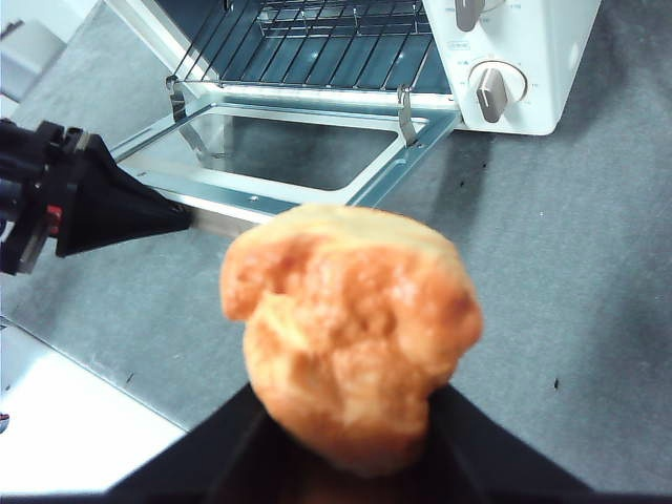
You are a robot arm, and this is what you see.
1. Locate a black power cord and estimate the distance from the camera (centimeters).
This photo doesn't show any black power cord.
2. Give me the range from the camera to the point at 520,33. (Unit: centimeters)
About 26.1 centimeters.
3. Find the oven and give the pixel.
504,63
